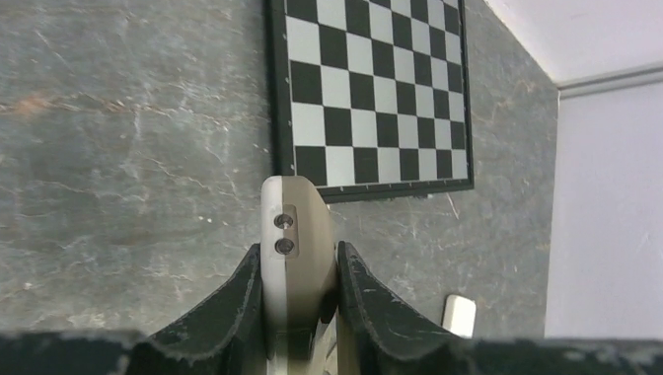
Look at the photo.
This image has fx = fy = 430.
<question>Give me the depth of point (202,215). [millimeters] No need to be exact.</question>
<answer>Roughly 312 mm.</answer>
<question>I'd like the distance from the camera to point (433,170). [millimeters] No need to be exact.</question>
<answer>Depth: 496 mm.</answer>
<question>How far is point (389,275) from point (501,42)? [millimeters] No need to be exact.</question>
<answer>442 mm or so.</answer>
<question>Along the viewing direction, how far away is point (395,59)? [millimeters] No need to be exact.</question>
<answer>That's 452 mm.</answer>
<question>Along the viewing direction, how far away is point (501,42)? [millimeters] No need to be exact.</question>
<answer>Around 688 mm.</answer>
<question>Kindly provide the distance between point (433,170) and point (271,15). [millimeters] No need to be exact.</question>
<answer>It's about 255 mm.</answer>
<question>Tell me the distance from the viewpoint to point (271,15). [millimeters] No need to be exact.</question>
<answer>Around 342 mm.</answer>
